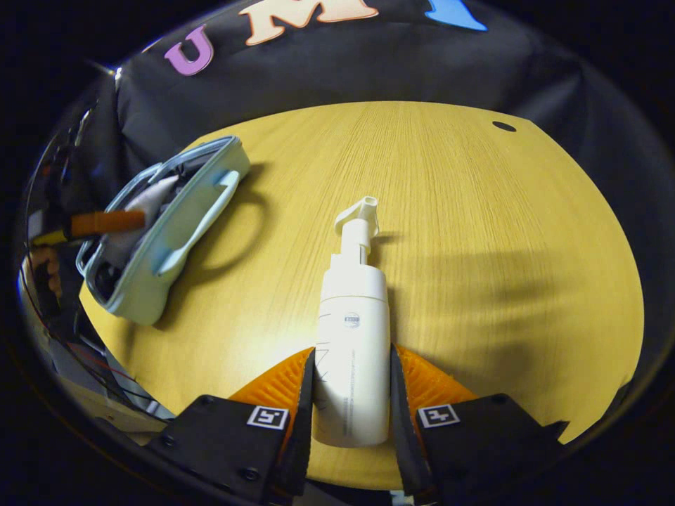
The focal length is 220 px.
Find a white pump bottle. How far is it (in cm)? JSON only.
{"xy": [352, 330], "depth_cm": 12.0}
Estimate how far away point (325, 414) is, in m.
0.092
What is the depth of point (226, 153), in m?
0.249
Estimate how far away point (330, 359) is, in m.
0.113
